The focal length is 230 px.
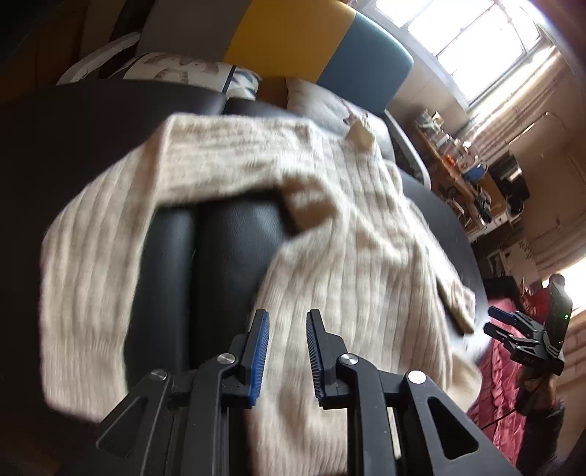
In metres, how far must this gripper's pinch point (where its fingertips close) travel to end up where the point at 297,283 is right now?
0.054

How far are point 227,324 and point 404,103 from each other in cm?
152.4

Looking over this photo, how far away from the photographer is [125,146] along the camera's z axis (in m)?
0.203

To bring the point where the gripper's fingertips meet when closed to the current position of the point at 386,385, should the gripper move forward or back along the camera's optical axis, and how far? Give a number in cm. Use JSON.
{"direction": "back", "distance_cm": 6.4}

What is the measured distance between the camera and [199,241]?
19.3 cm

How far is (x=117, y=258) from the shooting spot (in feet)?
0.451

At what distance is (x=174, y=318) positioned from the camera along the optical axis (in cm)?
15.0

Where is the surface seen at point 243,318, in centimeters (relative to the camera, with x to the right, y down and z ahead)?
(-3.6, 5.2, 17.2)

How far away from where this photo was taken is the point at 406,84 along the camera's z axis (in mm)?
923

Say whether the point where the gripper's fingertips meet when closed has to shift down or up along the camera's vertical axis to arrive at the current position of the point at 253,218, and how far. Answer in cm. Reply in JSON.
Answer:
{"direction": "up", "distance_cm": 6.8}

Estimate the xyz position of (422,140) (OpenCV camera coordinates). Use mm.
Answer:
(792, -673, 1051)

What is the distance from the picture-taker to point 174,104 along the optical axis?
26.5 cm

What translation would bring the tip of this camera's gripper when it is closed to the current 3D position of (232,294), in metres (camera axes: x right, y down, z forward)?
(-0.046, -0.001, 0.047)

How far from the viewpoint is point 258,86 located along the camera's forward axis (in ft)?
2.284

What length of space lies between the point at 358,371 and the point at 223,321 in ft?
0.401

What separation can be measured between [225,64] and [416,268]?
32.91 inches

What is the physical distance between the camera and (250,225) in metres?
0.211

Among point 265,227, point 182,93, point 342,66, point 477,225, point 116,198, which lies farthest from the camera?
point 477,225

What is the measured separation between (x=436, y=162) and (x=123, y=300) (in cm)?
138.9

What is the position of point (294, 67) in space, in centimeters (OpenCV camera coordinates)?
(2.0, -71.5, 65.2)

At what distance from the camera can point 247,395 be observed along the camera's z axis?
64mm

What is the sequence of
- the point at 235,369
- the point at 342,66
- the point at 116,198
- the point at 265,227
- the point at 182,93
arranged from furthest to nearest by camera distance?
1. the point at 342,66
2. the point at 182,93
3. the point at 265,227
4. the point at 116,198
5. the point at 235,369

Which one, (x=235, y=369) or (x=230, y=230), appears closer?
(x=235, y=369)

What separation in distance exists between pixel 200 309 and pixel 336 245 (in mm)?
135

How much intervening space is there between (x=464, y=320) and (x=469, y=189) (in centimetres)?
139.8

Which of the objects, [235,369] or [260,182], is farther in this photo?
[260,182]

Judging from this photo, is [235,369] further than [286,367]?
No
